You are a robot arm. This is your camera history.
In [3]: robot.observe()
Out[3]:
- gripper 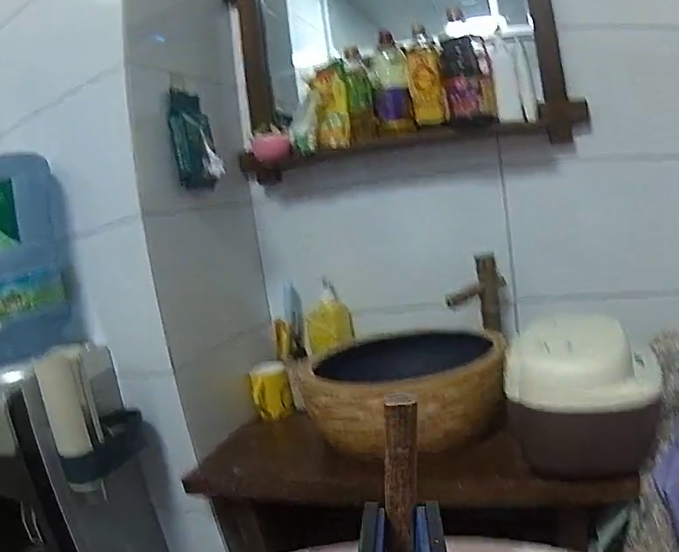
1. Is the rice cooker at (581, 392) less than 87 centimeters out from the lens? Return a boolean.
true
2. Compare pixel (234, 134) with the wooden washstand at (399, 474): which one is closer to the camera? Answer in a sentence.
Between the wooden washstand at (399, 474) and pixel (234, 134), the nearer to the camera turns out to be the wooden washstand at (399, 474).
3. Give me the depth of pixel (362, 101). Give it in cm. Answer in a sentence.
Looking through the camera, pixel (362, 101) is about 110.3 centimeters away.
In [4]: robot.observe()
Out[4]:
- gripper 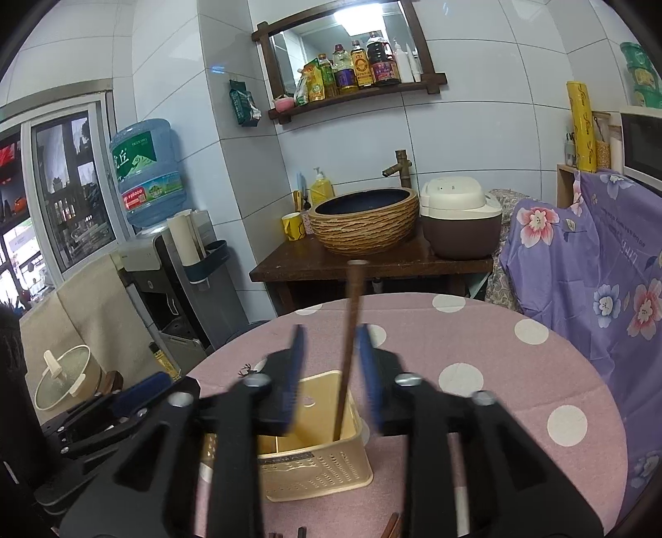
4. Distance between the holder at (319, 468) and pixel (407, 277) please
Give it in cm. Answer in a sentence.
The 3D distance between the holder at (319, 468) and pixel (407, 277) comes to 59.1 centimeters.
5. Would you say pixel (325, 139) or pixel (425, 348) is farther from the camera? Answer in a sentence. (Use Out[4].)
Given pixel (325, 139) and pixel (425, 348), the farther one from the lens is pixel (325, 139).
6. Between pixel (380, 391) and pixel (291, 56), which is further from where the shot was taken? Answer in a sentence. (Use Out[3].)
From the camera's viewpoint, the farther of pixel (291, 56) and pixel (380, 391) is pixel (291, 56).
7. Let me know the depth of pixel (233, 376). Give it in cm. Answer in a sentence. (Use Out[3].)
The depth of pixel (233, 376) is 114.8 centimeters.
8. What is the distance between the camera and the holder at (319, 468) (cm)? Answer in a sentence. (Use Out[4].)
The distance from the camera to the holder at (319, 468) comes out to 16.4 centimeters.
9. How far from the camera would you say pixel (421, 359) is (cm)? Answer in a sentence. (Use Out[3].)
In camera coordinates, pixel (421, 359) has a depth of 107.9 centimeters.
